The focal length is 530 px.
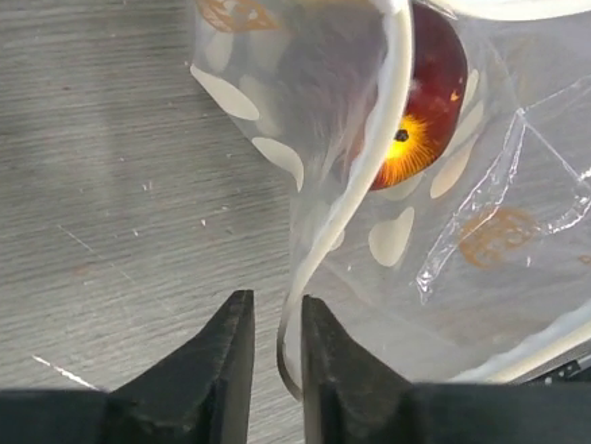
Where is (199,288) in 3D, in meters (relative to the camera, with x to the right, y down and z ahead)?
(-0.050, 0.035, 0.273)

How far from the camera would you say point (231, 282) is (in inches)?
11.09

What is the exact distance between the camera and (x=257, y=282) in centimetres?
28.9

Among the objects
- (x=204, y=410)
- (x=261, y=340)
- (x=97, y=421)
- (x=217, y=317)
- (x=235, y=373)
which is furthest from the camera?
(x=261, y=340)

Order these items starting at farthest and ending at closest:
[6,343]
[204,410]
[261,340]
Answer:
1. [261,340]
2. [6,343]
3. [204,410]

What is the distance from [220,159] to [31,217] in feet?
0.307

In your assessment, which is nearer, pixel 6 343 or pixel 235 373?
pixel 235 373

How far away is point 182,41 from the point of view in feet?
0.841

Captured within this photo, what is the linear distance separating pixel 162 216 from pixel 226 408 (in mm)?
198

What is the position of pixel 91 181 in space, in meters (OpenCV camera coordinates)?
(-0.095, -0.019, 0.243)

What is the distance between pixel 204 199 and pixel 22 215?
0.278 ft

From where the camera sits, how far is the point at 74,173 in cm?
23.9

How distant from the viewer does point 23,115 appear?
22.7 cm

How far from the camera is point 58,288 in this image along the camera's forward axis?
24.1 cm

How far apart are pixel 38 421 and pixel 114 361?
0.242m

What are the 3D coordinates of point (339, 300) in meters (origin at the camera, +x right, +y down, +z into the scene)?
(0.026, 0.047, 0.314)

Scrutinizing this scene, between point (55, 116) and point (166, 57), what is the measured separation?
5.9 centimetres

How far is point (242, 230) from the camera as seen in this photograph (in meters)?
0.282

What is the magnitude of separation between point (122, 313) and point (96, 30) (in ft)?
0.434

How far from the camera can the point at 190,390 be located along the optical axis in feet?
0.258

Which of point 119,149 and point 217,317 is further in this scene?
point 119,149

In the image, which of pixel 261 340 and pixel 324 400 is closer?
pixel 324 400

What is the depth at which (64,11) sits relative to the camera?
0.757 feet
